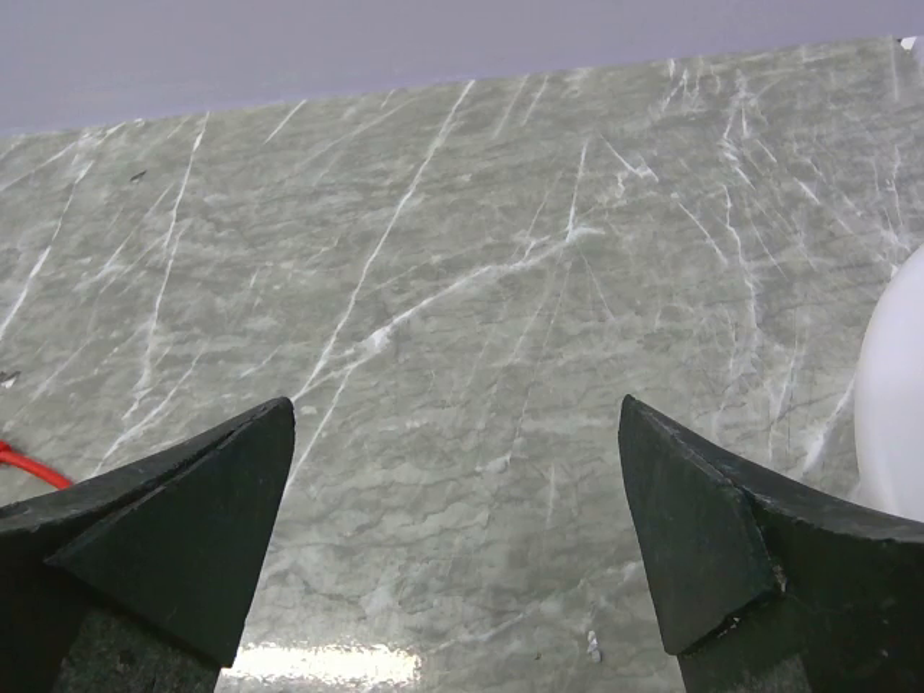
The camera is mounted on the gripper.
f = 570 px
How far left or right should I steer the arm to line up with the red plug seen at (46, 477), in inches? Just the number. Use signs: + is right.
-8.6
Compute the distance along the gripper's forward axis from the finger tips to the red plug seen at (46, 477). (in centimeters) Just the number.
5.2
